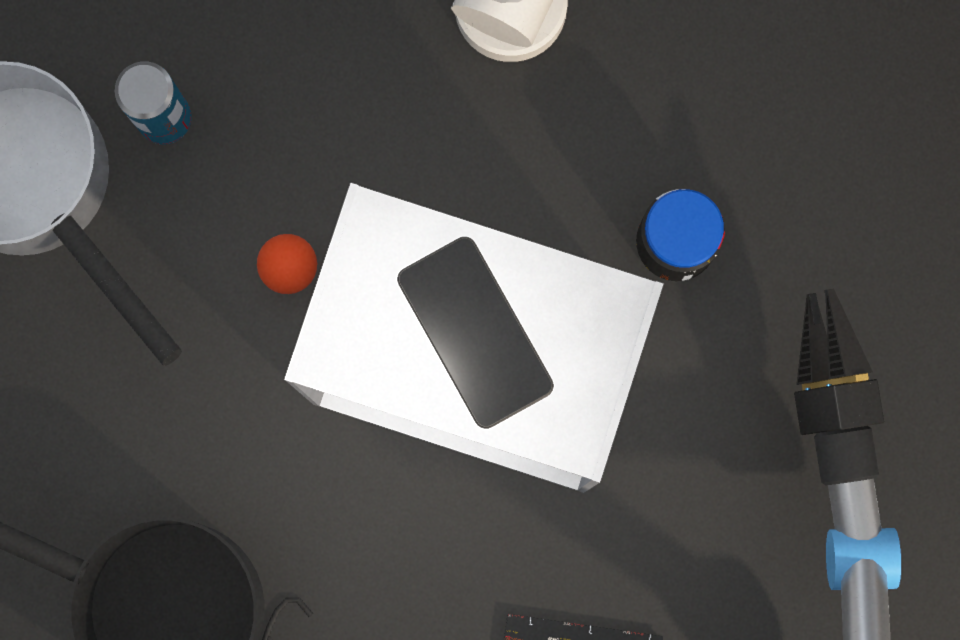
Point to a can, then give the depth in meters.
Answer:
[153,102], 2.012 meters

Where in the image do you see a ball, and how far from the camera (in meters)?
(287,264), 2.075 meters

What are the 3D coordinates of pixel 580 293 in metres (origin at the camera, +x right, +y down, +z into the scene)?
(0.082, -0.022, 1.822)

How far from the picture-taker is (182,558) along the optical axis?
2099mm

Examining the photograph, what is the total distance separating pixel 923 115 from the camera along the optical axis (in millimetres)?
2145

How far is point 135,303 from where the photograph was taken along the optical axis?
201.5 cm

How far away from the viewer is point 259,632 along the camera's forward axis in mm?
2066

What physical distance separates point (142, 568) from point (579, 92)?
615 mm

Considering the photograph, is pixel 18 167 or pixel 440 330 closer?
pixel 440 330

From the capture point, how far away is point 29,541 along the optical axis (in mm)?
2003

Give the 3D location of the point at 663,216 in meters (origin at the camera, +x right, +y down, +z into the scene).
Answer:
(0.168, -0.094, 2.038)

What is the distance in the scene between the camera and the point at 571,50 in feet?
7.063

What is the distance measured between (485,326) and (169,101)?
405 millimetres

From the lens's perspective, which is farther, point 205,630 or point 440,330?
point 205,630

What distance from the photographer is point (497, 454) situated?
2106 millimetres

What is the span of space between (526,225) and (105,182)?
0.403 meters

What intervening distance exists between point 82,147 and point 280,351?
0.274m

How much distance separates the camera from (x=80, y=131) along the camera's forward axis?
7.027 ft
